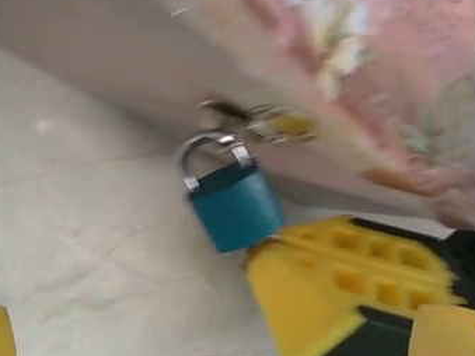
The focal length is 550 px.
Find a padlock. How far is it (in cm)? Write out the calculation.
Pixel: (236, 205)
Opposite edges: (194, 208), (261, 170)
Size in the image = √((261 − 194)² + (208 − 170)²) = 77 px
Real size ≈ 2.4 cm
Distance = focal length × real size / size in the image = 550 × 2.4 / 77 = 17.1 cm
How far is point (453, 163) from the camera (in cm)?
18.8
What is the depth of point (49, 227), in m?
0.18
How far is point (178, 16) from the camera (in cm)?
11.5
